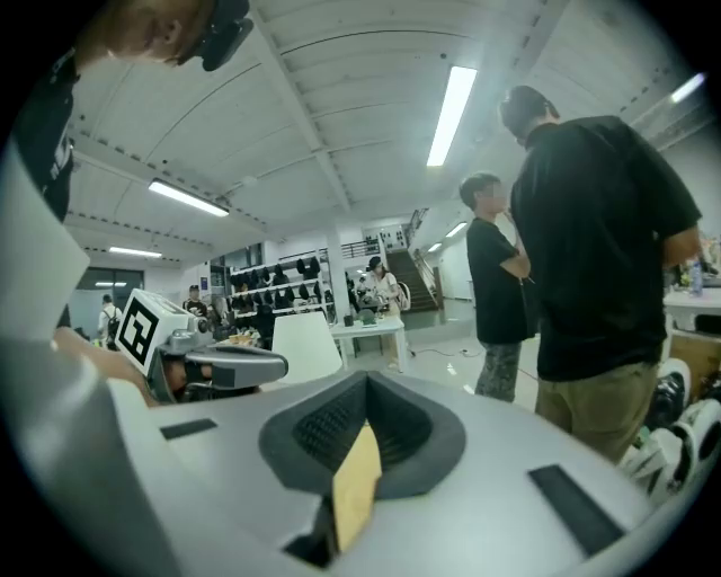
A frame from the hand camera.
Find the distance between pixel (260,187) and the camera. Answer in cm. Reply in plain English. Pixel (260,187) sits 212.2 centimetres from the camera.
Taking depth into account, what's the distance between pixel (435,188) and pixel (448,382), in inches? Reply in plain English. The vector from pixel (435,188) to pixel (448,382) has a length of 129.3 inches.
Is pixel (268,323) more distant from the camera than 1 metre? yes
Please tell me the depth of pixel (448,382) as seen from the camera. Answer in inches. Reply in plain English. Pixel (448,382) appears at a camera distance of 67.6 inches.
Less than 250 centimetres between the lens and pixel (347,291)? no
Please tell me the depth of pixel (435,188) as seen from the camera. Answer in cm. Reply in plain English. Pixel (435,188) sits 292.0 centimetres from the camera.
